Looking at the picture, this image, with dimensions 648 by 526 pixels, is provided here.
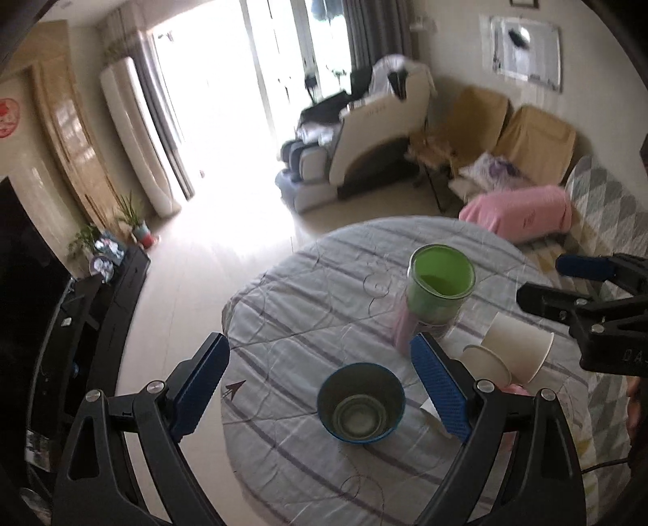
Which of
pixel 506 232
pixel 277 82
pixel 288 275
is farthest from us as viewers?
pixel 277 82

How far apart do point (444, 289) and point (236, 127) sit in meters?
3.052

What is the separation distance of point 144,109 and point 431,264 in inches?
99.99

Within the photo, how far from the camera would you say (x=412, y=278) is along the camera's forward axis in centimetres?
20.8

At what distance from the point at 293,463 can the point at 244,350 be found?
6.53 inches

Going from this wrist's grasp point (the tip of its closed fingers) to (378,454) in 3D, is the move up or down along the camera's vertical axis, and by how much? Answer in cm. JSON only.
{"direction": "down", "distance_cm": 16.5}

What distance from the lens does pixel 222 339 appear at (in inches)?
4.14

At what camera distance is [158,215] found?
2.217 metres

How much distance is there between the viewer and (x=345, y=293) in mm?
362

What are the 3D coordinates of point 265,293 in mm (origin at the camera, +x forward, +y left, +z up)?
(384, 82, -41)

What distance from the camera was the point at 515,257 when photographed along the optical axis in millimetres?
349

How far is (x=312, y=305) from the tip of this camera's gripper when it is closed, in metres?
0.225

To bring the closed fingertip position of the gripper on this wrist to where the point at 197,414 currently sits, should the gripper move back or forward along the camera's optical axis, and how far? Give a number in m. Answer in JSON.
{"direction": "back", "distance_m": 0.058}

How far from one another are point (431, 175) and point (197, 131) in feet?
8.570

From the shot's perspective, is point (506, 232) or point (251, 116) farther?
point (251, 116)

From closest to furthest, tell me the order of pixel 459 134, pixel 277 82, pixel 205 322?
pixel 205 322, pixel 459 134, pixel 277 82

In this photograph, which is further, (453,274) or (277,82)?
(277,82)

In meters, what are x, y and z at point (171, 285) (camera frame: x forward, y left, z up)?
(1.471, 0.991, -0.127)

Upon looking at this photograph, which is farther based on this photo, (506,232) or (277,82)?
(277,82)

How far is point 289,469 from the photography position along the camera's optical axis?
0.665 feet

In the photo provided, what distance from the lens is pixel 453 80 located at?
1446 millimetres

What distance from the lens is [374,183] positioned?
1.842 m

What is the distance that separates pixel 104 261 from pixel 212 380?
178.3 centimetres

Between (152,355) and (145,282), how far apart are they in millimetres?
686

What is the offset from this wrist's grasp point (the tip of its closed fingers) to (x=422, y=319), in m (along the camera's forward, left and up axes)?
(0.093, -0.101, -0.017)

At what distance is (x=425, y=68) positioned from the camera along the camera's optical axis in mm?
1314

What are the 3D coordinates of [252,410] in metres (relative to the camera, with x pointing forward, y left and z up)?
(0.258, 0.079, -0.173)
